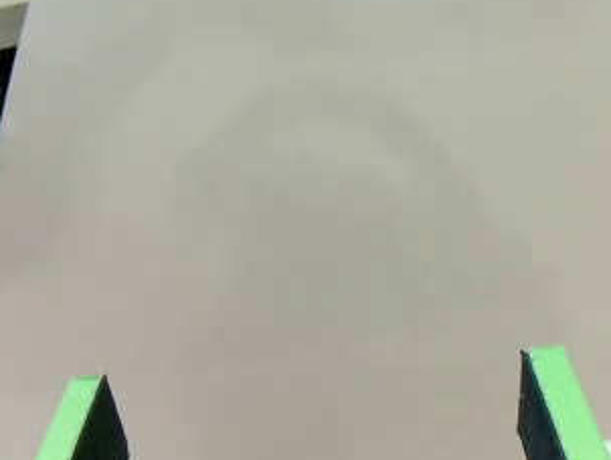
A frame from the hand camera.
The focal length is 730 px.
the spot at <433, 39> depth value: 56 cm
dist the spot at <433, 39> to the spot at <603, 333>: 26 cm
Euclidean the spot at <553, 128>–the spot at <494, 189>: 7 cm
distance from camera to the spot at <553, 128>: 52 cm
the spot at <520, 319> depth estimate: 46 cm
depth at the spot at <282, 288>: 49 cm
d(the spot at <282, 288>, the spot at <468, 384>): 14 cm
